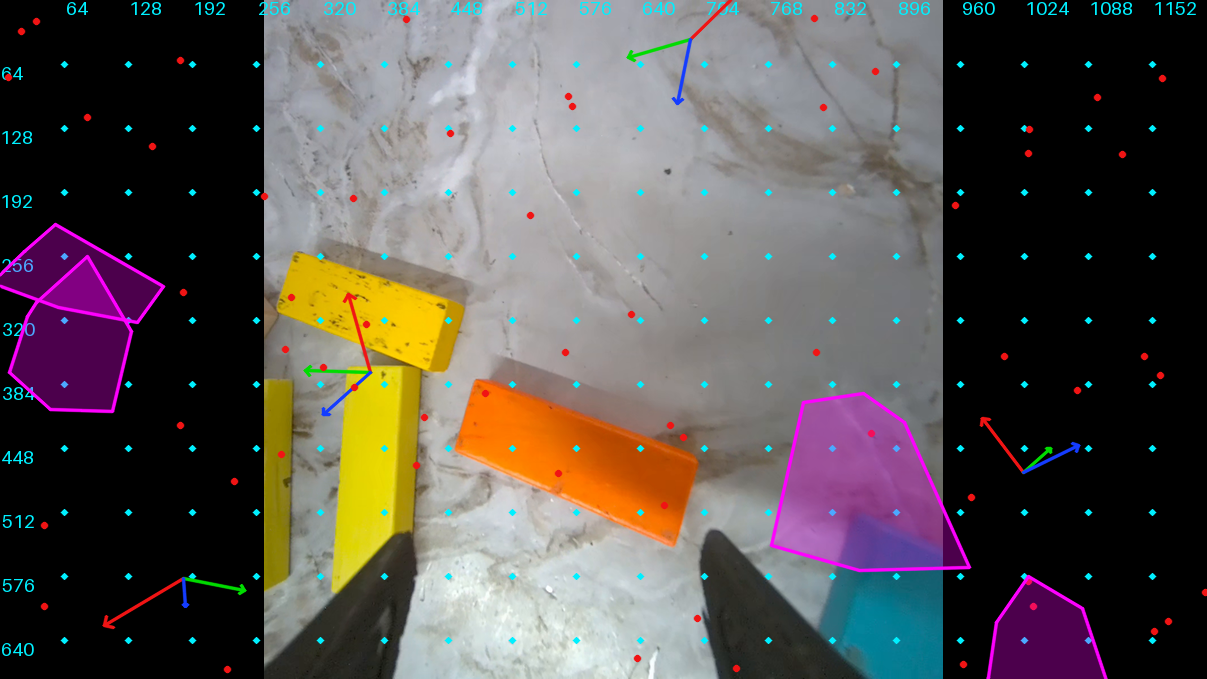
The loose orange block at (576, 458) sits 4.7 cm from the gripper's fingertips.
